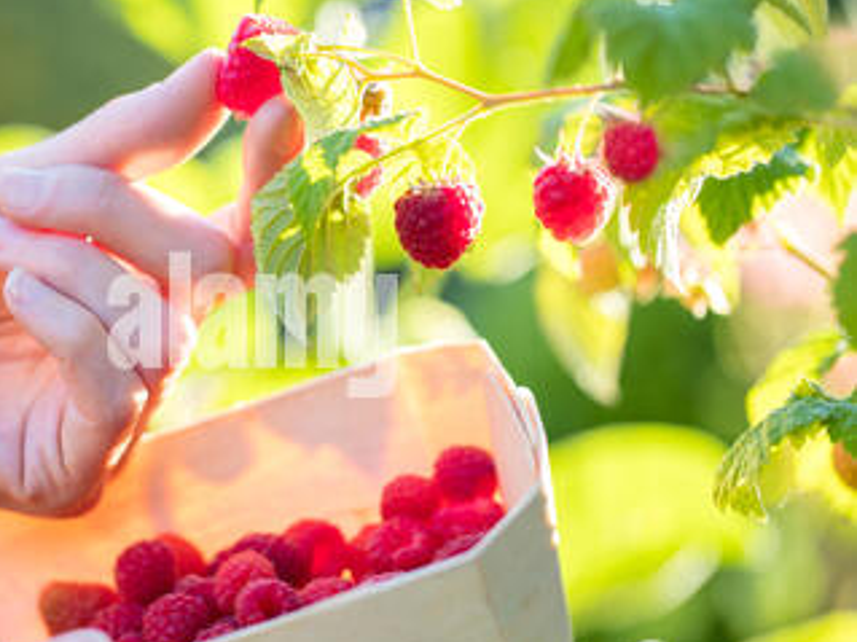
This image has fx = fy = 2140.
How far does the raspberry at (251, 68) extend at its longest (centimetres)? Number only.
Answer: 2.2
